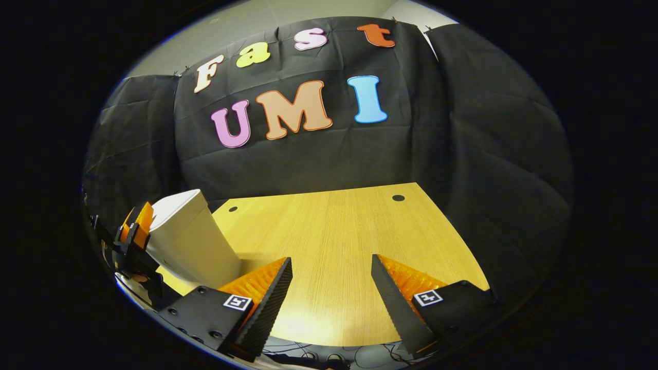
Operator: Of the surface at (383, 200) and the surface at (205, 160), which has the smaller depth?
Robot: The surface at (383, 200).
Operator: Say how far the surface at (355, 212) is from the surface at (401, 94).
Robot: 71.6 centimetres.
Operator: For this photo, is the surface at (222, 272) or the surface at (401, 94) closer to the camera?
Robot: The surface at (222, 272).
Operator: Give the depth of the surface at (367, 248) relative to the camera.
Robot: 41.0 centimetres.
